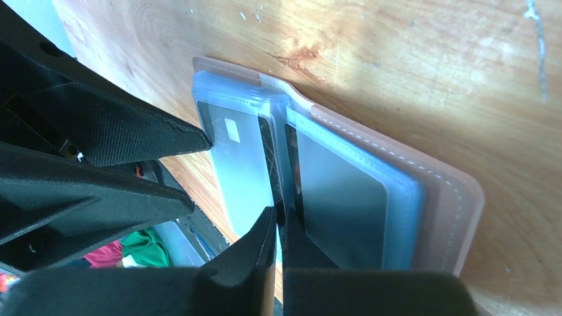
[request] State whether the card holder at (455,193) appears left or right of the gripper. Use a full sentence.
[reply] In the photo, the card holder at (455,193) is found to the right of the gripper.
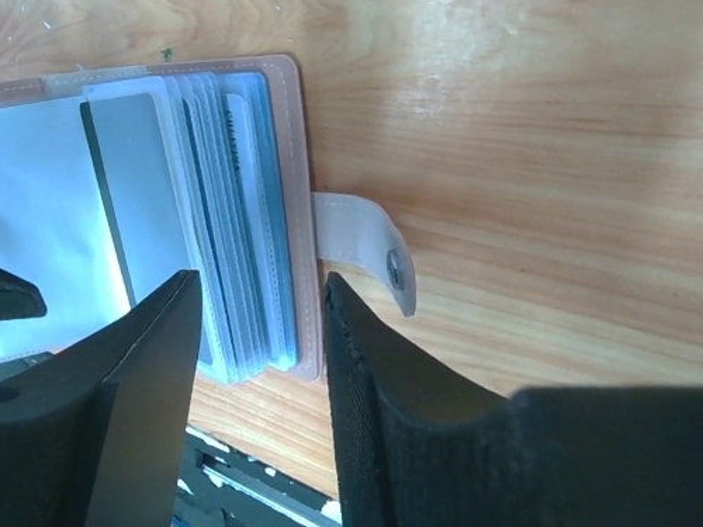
[request] State whether the tan-pink bifold card holder at (110,177) appears left or right of the gripper. Use a full sentence.
[reply] In the photo, the tan-pink bifold card holder at (110,177) is found to the left of the gripper.
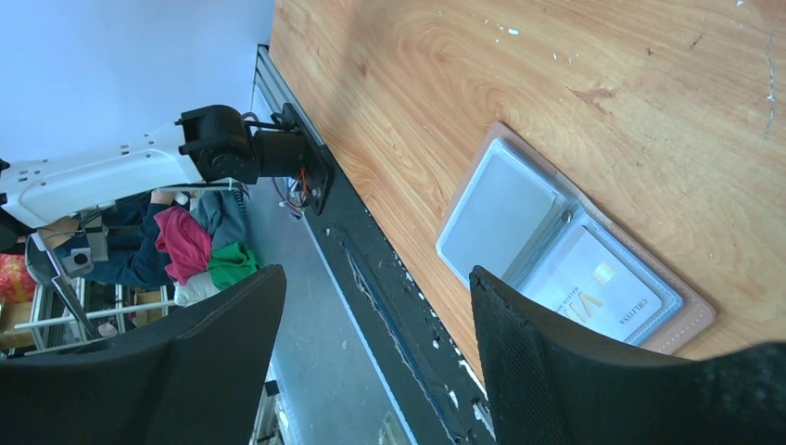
[request] State whether the pale credit card at (582,283) appears left or right of the gripper. Use a full sentence.
[reply] In the photo, the pale credit card at (582,283) is found to the right of the gripper.
